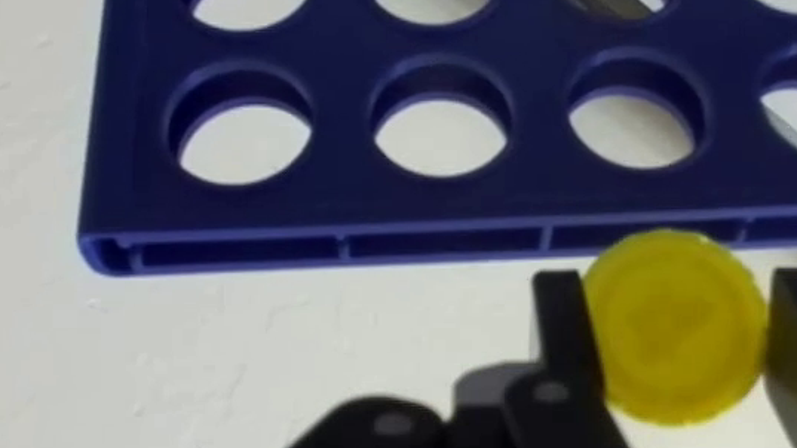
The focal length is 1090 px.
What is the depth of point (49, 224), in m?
0.291
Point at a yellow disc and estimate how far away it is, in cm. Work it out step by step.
Pixel: (676, 336)
Endpoints: (661, 230), (701, 423)
Span in the image = sqrt((701 - 661)^2 + (423 - 230)^2) = 197 px
Physical span: about 2.9 cm
Distance from the camera = focal length * physical span / span in the image = 1090 * 2.9 / 197 = 16.0 cm
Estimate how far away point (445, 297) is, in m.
0.406
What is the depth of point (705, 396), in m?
0.157
